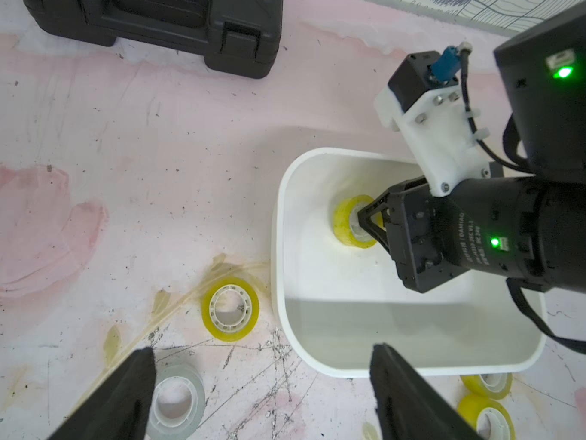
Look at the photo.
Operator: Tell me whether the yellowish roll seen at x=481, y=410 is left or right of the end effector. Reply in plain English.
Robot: Horizontally, the yellowish roll seen at x=481, y=410 is offset from the gripper to the right.
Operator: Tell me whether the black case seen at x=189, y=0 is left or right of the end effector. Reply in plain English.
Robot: Horizontally, the black case seen at x=189, y=0 is offset from the gripper to the left.
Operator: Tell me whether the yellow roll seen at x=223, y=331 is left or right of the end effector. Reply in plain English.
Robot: Horizontally, the yellow roll seen at x=223, y=331 is offset from the gripper to the left.
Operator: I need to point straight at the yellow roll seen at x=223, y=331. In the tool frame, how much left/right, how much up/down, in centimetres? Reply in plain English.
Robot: Aligning the claw with the yellow roll seen at x=223, y=331 in the gripper frame takes 3.2 centimetres left and 10.7 centimetres down.
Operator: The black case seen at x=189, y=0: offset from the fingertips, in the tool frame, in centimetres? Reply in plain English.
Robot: In the end effector's own frame, reaching the black case seen at x=189, y=0 takes a move of 7.1 centimetres left, 12.3 centimetres up and 26.7 centimetres forward.
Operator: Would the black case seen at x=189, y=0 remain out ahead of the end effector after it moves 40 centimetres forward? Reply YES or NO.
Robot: NO
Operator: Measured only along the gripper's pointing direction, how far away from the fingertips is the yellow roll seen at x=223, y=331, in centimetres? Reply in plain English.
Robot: In the pointing direction, the distance still to close between the jaws and the yellow roll seen at x=223, y=331 is 10.3 centimetres.
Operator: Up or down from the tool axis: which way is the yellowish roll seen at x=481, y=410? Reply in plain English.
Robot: For pointing at the yellowish roll seen at x=481, y=410, the required vertical shift in the gripper's own frame is down.
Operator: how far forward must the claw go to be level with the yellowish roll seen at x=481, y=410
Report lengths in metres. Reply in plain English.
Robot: In the pointing direction, the distance still to close between the jaws and the yellowish roll seen at x=481, y=410 is 0.092 metres.
